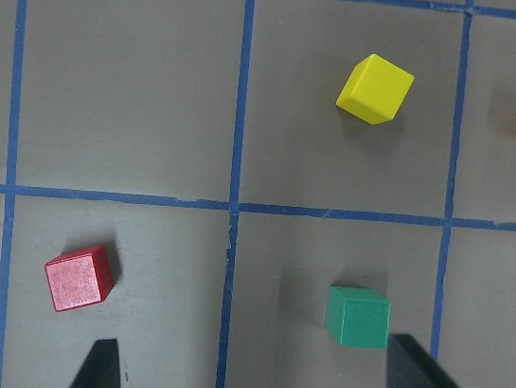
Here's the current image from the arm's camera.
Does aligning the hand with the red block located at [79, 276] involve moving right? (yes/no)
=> No.
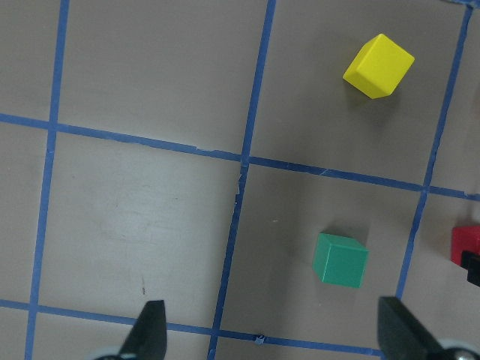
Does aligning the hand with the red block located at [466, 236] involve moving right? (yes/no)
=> Yes.
